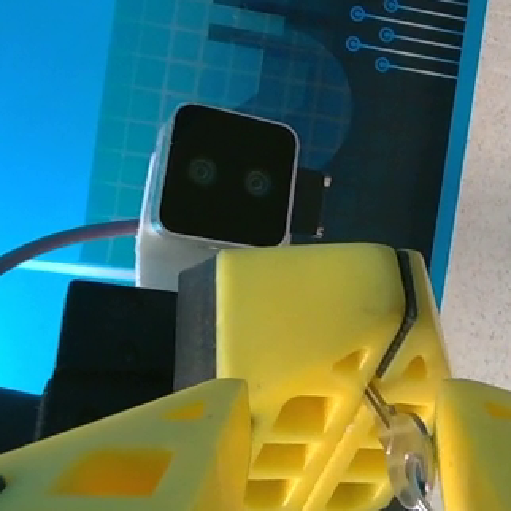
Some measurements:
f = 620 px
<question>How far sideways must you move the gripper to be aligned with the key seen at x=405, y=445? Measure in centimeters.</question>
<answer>Right by 1.1cm</answer>
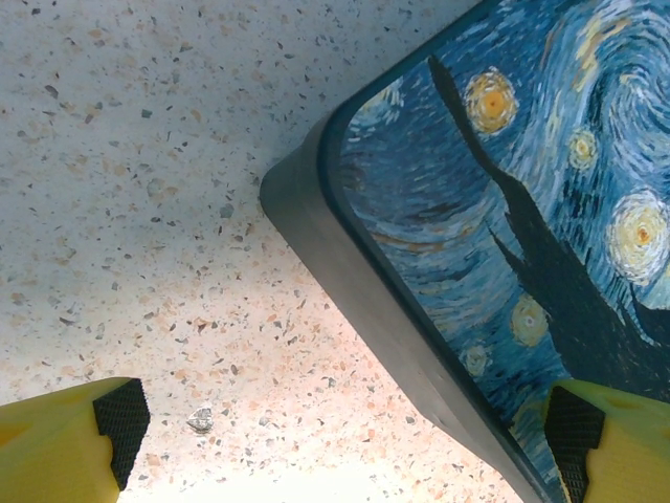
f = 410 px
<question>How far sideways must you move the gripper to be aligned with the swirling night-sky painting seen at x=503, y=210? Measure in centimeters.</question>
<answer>Right by 3.5cm</answer>
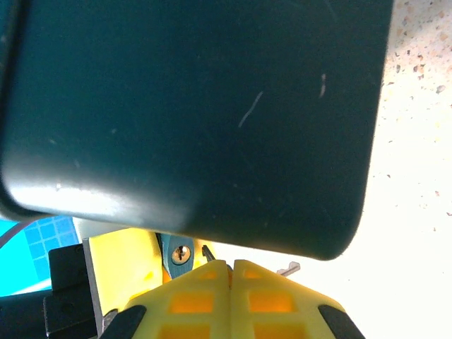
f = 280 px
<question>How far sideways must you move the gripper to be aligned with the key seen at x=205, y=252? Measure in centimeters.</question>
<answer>Left by 1.2cm</answer>
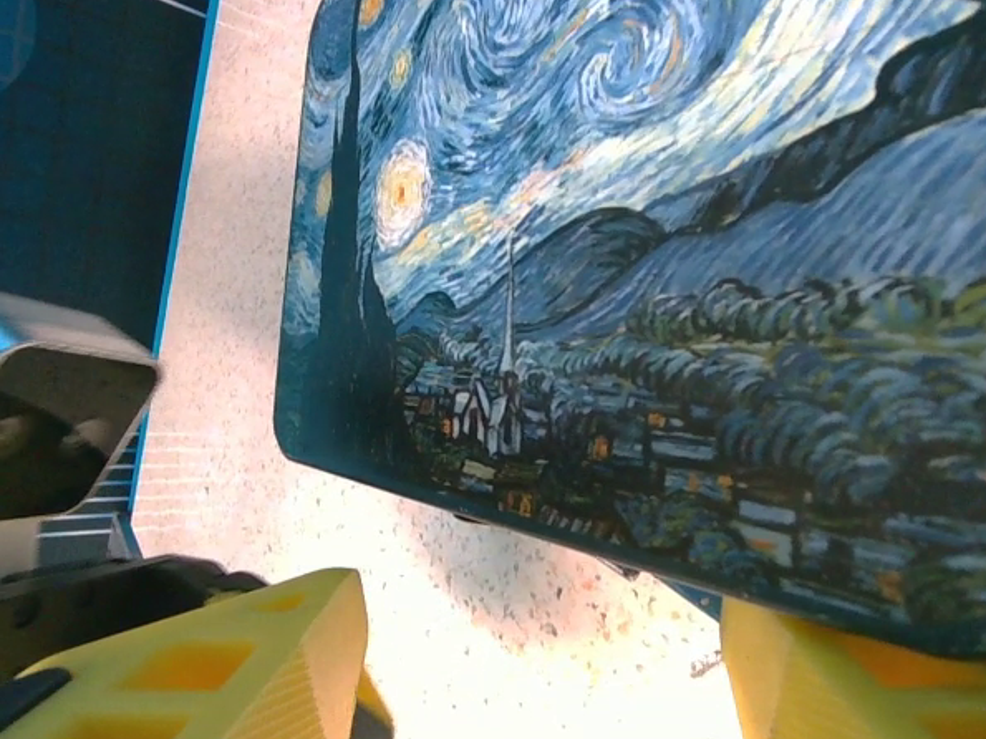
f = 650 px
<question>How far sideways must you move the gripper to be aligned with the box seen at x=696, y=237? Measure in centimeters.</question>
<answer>Right by 1.9cm</answer>
